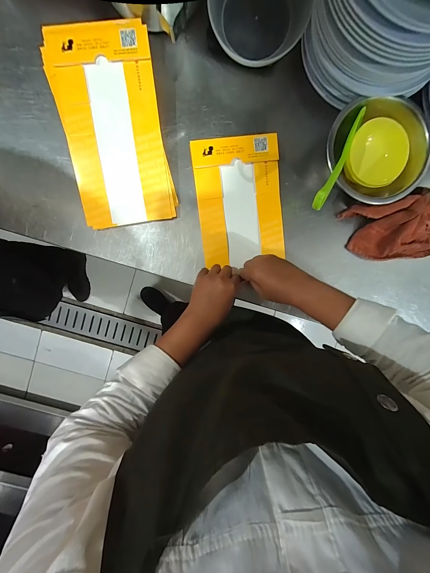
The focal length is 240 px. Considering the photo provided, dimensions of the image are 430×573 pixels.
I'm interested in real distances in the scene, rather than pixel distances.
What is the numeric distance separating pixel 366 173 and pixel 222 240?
0.291 meters

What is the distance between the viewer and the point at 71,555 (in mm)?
133

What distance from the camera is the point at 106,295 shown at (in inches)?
53.55

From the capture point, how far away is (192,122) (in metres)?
0.437

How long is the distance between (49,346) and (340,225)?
164.7cm

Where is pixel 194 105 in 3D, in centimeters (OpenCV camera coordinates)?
(-3.8, -33.1, 43.6)

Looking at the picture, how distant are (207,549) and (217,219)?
1.346 feet

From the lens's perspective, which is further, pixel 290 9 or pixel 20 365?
pixel 20 365

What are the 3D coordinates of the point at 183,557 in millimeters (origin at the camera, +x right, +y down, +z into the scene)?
(-18, 152, 134)

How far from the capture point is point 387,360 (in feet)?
1.005

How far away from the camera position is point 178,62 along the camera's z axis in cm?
43.0

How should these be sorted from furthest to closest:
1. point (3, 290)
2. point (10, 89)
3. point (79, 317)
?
point (79, 317) → point (3, 290) → point (10, 89)

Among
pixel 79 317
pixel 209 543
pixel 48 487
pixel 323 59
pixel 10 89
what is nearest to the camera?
pixel 209 543

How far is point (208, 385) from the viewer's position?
0.714ft

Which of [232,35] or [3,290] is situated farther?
[3,290]

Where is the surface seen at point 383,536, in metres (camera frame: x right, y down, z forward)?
(0.092, 0.137, 0.130)

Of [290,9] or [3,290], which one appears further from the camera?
[3,290]

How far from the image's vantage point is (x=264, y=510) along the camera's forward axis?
0.459ft

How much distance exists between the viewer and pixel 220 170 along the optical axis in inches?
16.82

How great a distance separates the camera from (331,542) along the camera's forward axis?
128mm

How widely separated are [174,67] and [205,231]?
29.8cm

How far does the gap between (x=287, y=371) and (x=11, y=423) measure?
188.8 centimetres
